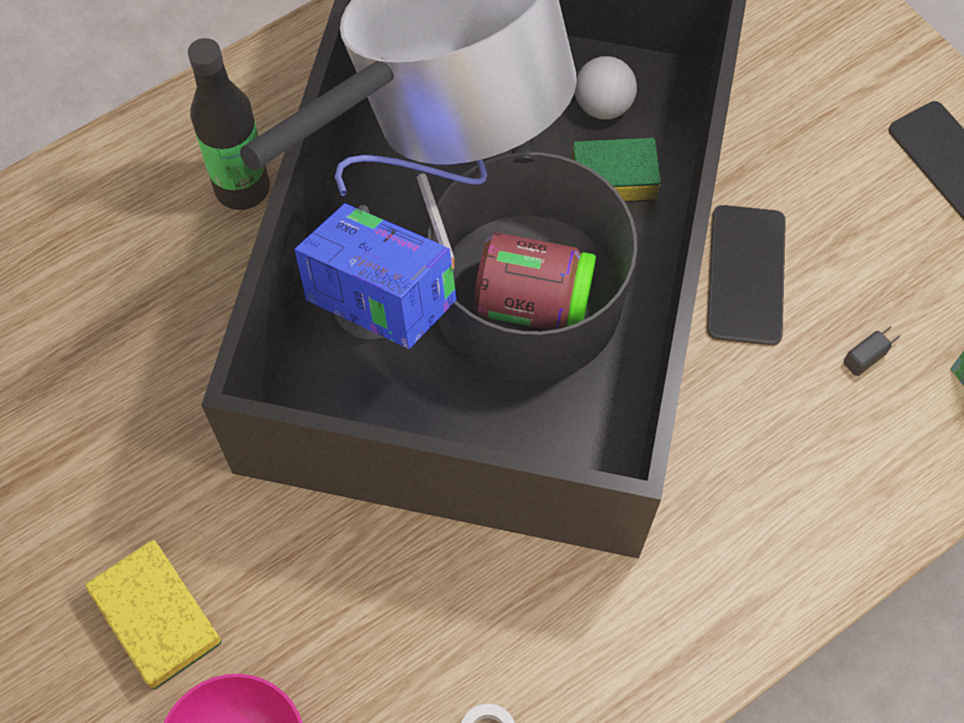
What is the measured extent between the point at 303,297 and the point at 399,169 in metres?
0.183

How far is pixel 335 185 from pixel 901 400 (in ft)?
2.054

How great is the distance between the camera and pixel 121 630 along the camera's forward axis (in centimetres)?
124.7

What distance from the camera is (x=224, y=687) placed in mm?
1225

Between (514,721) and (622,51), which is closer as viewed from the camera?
(514,721)

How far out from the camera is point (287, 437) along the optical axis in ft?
3.976

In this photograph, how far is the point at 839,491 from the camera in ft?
4.384

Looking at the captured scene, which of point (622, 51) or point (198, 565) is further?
point (622, 51)

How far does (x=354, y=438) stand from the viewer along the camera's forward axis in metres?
1.178

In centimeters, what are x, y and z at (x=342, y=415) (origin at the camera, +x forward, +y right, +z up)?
(136.3, -13.8, -5.4)

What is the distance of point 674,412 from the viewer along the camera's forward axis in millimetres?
1185

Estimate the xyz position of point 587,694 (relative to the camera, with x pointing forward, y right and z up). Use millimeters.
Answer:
(1252, 96, -302)

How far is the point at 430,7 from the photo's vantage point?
1.363 m

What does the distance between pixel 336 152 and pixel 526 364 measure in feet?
1.046

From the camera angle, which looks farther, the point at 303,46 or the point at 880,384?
the point at 303,46

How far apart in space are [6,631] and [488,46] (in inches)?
27.15

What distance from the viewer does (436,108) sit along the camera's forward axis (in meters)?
1.225
